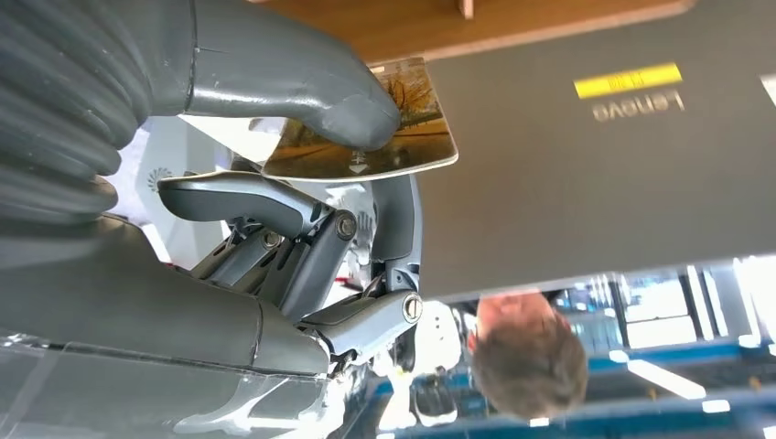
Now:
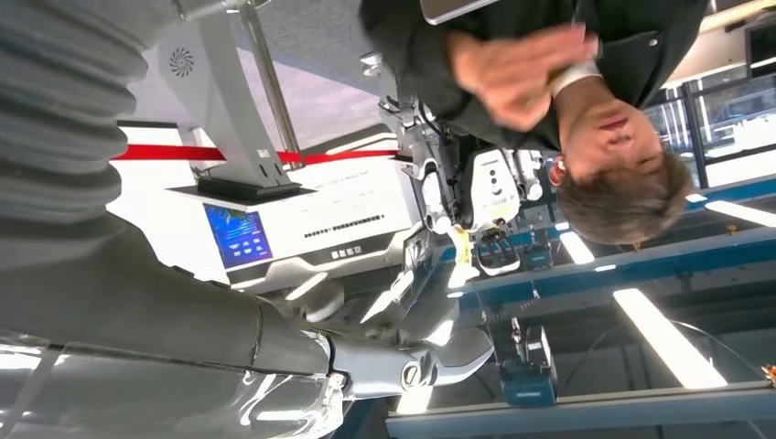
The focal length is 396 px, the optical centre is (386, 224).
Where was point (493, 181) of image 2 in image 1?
[437, 327]
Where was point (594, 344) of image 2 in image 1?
out of view
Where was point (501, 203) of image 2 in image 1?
[443, 350]
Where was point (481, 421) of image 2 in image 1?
out of view
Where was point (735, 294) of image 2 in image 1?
out of view
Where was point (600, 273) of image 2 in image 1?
[534, 429]
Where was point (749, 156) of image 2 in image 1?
[660, 324]
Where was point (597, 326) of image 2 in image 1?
out of view
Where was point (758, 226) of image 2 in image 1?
[673, 394]
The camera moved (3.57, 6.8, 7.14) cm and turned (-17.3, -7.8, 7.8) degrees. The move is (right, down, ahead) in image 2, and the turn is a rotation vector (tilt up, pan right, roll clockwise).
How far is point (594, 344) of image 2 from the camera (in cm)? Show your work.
Same point in image 1: out of view, so can't triangulate
Depth ~ 306.8 cm
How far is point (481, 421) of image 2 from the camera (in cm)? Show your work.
Same point in image 1: out of view, so can't triangulate
Depth ~ 228.6 cm
